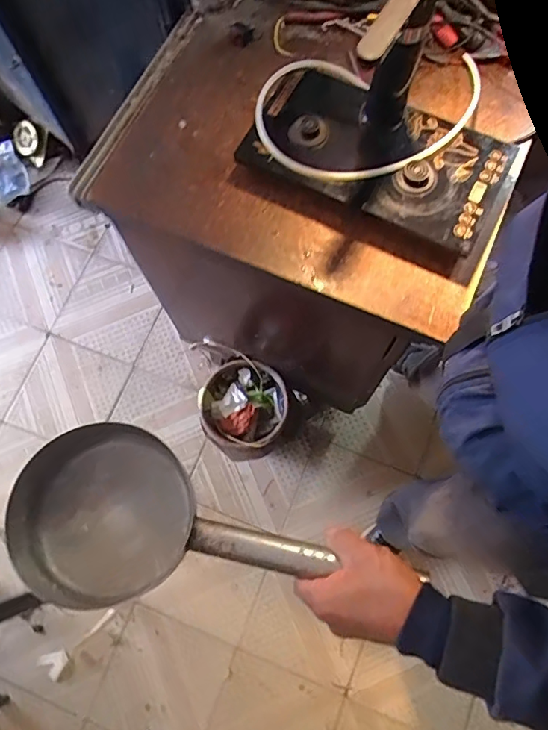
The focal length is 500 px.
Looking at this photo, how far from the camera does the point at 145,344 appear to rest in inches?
64.15

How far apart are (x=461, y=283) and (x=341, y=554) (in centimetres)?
45.6

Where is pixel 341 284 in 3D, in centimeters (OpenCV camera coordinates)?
(9.8, -11.8, 72.5)

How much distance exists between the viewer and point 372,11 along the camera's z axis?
34.77 inches

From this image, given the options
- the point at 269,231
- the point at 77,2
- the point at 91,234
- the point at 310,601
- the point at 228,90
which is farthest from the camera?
the point at 91,234

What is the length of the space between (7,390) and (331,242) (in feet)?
4.330

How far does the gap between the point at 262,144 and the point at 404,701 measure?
1.364 meters

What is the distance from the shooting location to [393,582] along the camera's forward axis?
1.295 ft

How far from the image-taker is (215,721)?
129.0 centimetres

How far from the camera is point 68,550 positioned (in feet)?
1.625

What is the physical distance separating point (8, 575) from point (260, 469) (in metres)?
0.803

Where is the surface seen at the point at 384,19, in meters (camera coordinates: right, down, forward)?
(0.122, -0.385, 0.554)

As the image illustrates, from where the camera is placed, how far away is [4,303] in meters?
1.721

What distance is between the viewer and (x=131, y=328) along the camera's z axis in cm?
164.7

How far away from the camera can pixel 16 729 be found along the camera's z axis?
1.299 metres

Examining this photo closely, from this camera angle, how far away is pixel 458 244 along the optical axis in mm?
686

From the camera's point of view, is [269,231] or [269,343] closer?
[269,231]

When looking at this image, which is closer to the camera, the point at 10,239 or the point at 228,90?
the point at 228,90

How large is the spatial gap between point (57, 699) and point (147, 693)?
0.234 meters

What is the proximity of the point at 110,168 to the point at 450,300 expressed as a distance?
579 mm

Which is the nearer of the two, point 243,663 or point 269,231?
point 269,231

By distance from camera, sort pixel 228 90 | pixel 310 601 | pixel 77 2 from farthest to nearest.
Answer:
1. pixel 77 2
2. pixel 228 90
3. pixel 310 601

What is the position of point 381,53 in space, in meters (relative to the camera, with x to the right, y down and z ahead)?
(0.117, -0.340, 0.544)
